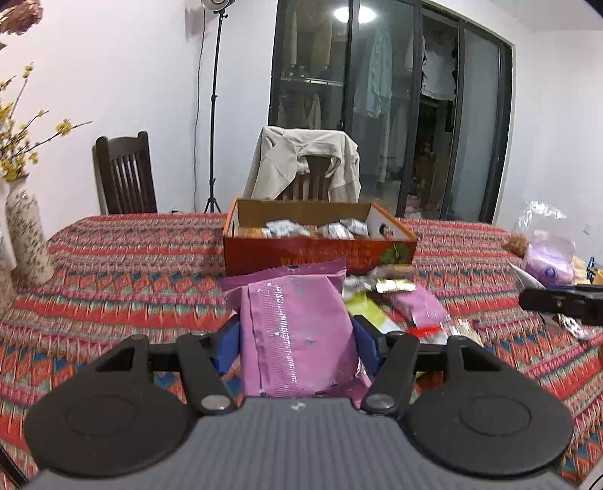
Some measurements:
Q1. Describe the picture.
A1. A gripper holds a pink packet above a table with a red patterned cloth, with an open box of packets, loose snack packets, chairs and a glass-doored wardrobe behind.

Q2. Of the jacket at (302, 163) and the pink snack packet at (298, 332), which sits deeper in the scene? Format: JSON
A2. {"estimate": "jacket"}

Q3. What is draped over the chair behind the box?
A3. a light-colored jacket

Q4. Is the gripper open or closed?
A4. The gripper is closed around a pink packet.

